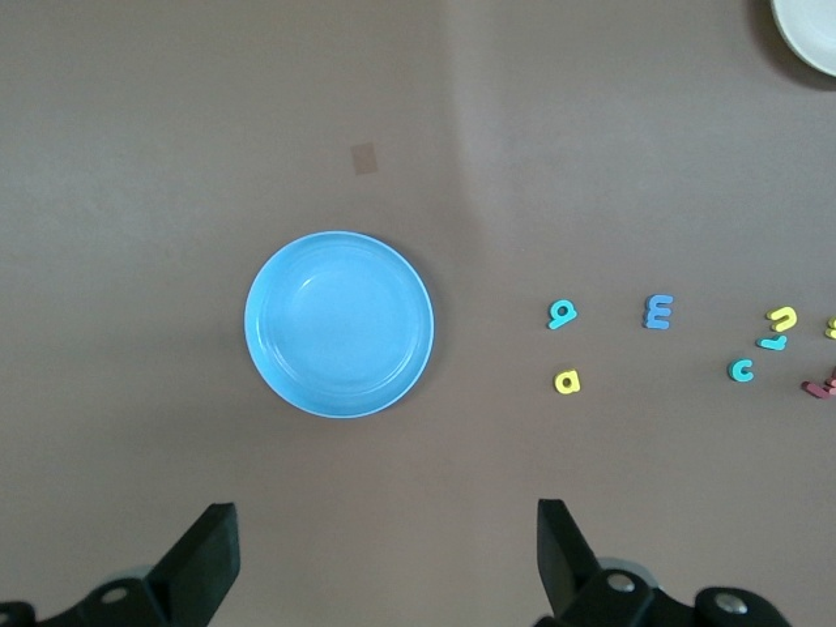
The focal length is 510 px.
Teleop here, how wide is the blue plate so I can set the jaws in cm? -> 19.7
